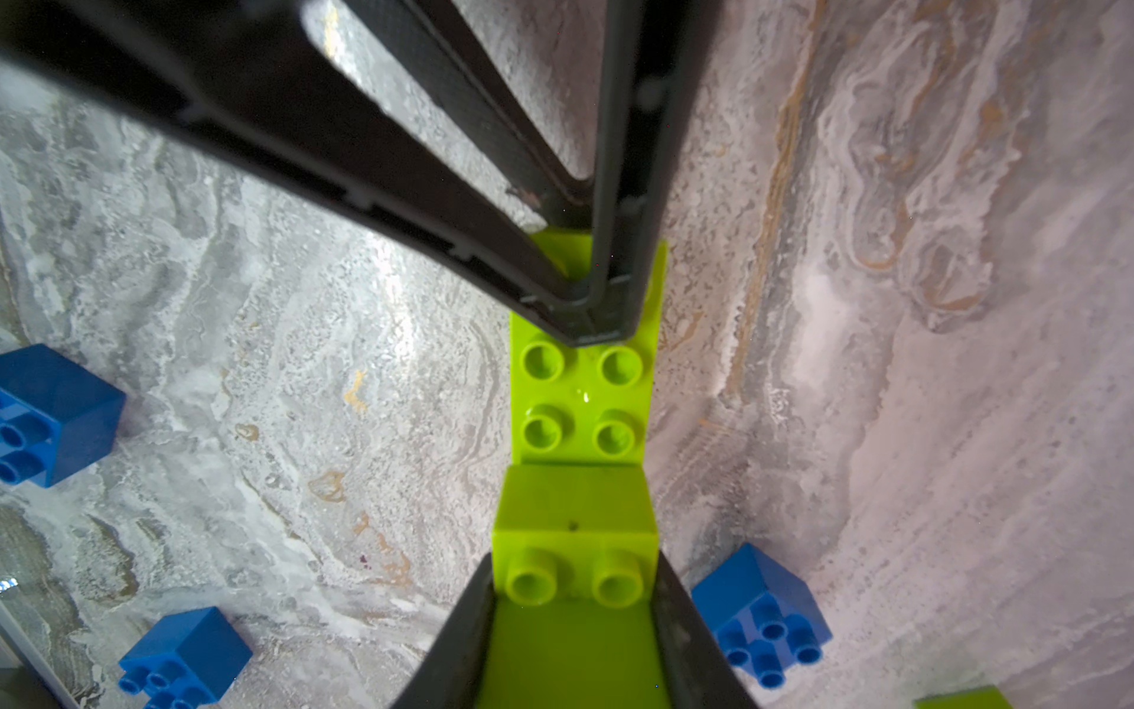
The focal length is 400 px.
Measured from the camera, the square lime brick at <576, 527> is 3.1 inches away.
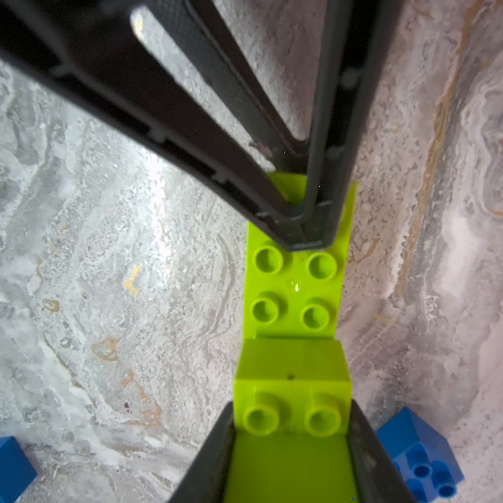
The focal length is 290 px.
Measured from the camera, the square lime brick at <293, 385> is 3.1 inches away.
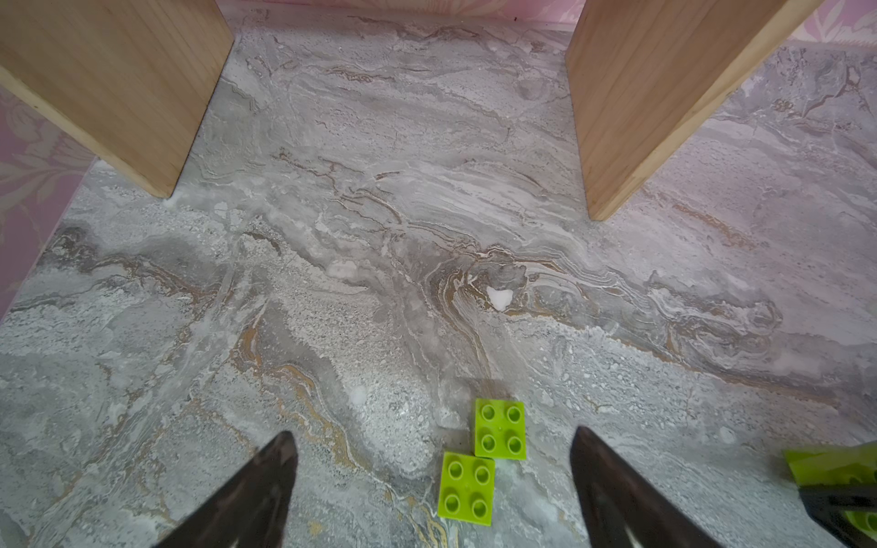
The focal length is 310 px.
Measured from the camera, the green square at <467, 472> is 7.4 inches away.
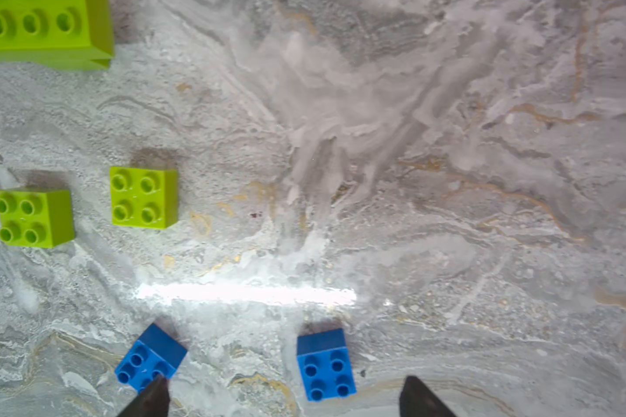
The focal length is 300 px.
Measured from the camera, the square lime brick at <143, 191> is 6.5 inches away.
